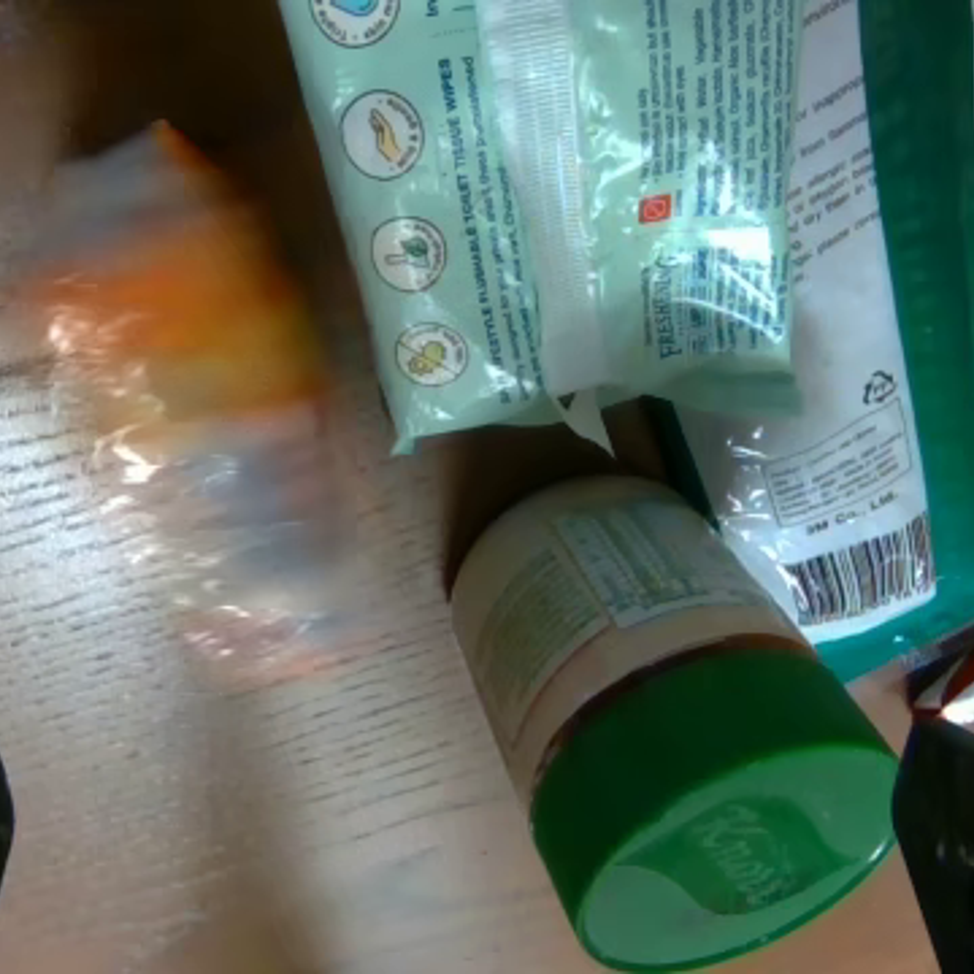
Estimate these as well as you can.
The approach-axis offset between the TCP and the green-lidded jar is 1.5 inches.
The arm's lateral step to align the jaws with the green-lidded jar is 1.7 inches right.
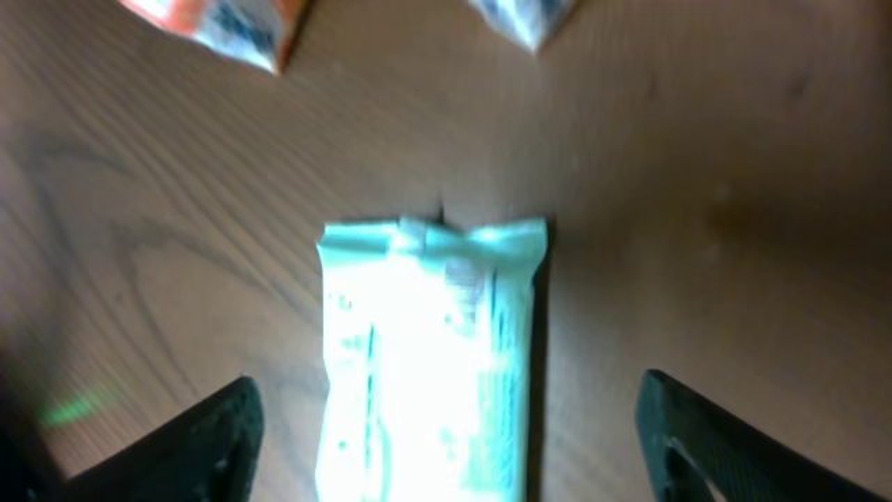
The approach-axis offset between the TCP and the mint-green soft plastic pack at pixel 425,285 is 2.5 inches.
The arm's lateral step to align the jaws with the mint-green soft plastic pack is 0.2 inches left.
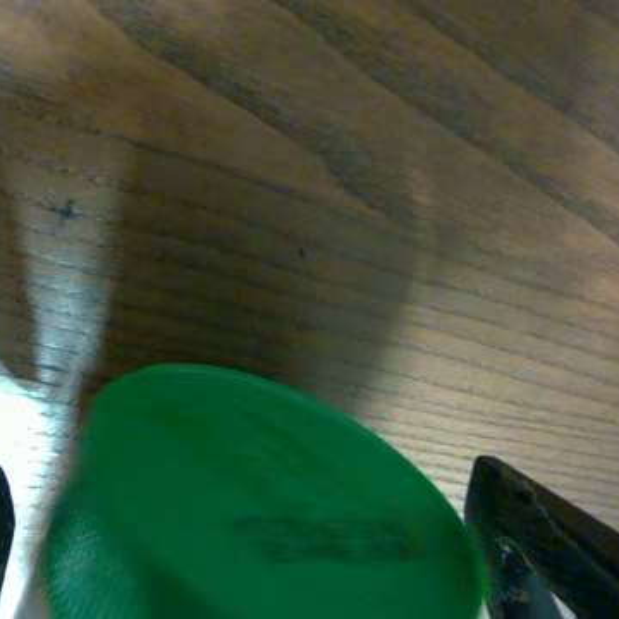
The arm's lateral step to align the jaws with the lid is 0.2 inches right.
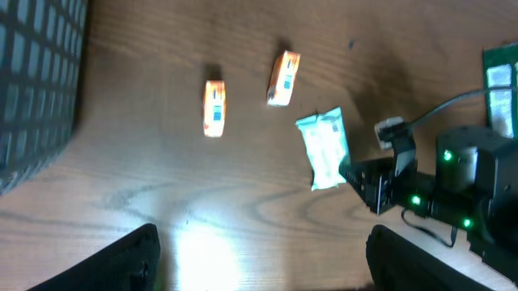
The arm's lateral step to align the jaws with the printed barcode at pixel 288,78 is 1.6 inches right.
